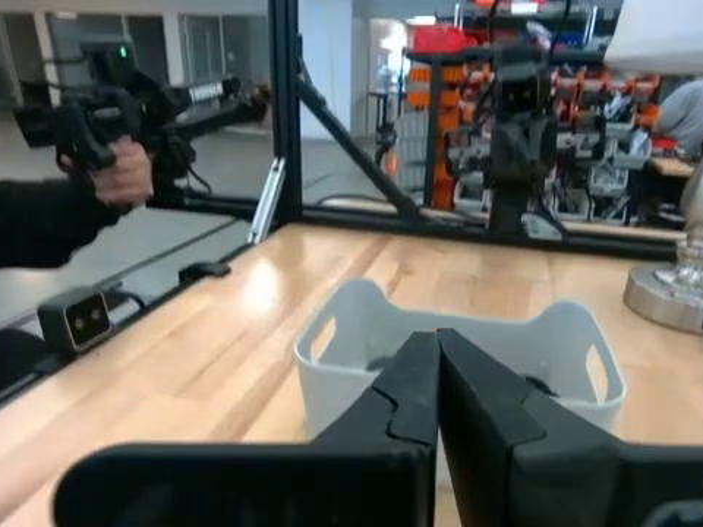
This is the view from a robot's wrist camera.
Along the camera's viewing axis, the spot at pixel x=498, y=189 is 69.7 centimeters out.
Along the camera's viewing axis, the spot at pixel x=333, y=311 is 37.5 centimeters out.
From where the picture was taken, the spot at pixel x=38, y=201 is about 64.1 centimeters away.
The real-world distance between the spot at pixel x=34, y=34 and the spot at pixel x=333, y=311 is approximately 606.7 centimeters.
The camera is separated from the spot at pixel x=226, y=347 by 44.2 centimeters.
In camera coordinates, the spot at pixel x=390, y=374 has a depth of 7.9 centimeters.
